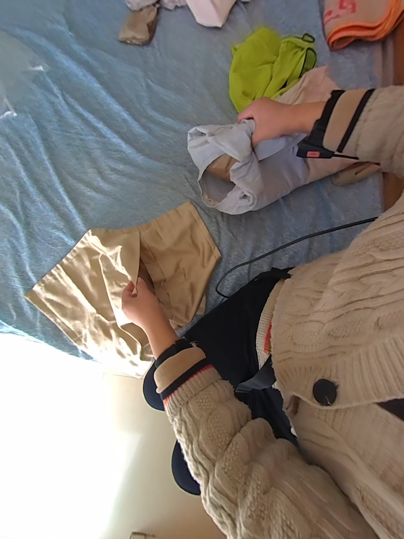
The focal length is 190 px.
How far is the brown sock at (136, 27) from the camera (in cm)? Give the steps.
Edge pixels: (141, 8), (141, 45)
Physical size ≈ 13.4 cm
Apparent size = 45 − 8 = 37 px
Depth = focal length × physical size ÷ apparent size = 190 × 13.4 ÷ 37 = 68.8 cm
